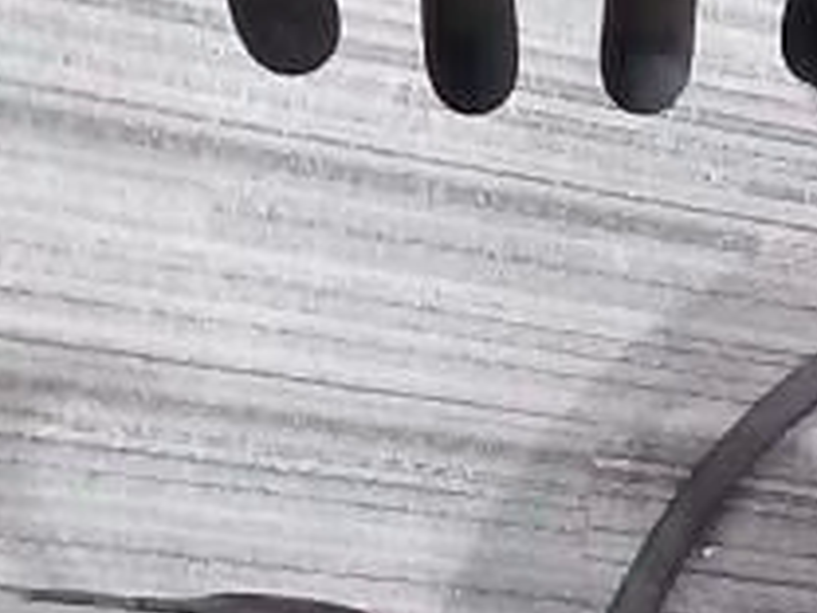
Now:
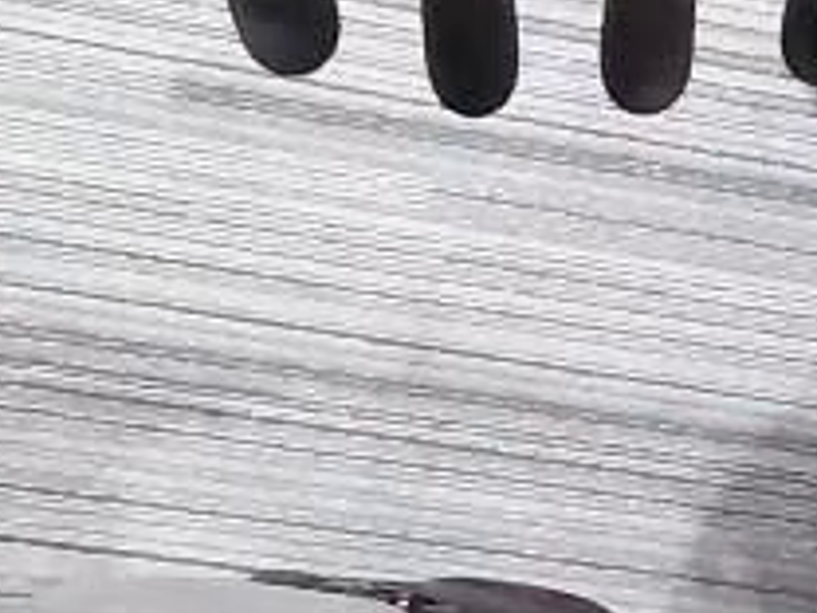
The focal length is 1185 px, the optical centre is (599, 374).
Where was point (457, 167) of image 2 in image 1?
[238, 184]
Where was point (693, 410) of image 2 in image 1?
[468, 425]
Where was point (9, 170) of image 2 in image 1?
out of view
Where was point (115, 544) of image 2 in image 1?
out of view
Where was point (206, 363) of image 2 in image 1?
out of view
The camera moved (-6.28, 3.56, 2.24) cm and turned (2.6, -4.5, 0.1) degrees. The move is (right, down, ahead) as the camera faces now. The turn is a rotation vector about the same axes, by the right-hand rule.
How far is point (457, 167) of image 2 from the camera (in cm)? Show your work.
Same point in image 1: (238, 184)
Lens distortion: small
With the camera's turn undone = (238, 184) rotated by (-2.6, 4.5, -0.1) degrees = (339, 243)
Shift in x = 339 - 457 = -118 px
Pixels from centre = 339 - 599 = -260 px
Depth = (focal length × move right - pixels from centre × move ahead) / shift = (1185 × (-6.28) - (-260) × 2.24) / (-118) = (-7441.8 - (-582.4)) / (-118) = -6859.4 / (-118) = 58.1 cm
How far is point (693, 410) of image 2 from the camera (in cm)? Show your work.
Same point in image 1: (468, 425)
Lens distortion: small
With the camera's turn undone = (468, 425) rotated by (-2.6, 4.5, -0.1) degrees = (561, 479)
Shift in x = 561 - 693 = -132 px
Pixels from centre = 561 - 599 = -38 px
Depth = (focal length × move right - pixels from centre × move ahead) / shift = (1185 × (-6.28) - (-38) × 2.24) / (-132) = (-7441.8 - (-85.12)) / (-132) = -7356.68 / (-132) = 55.7 cm
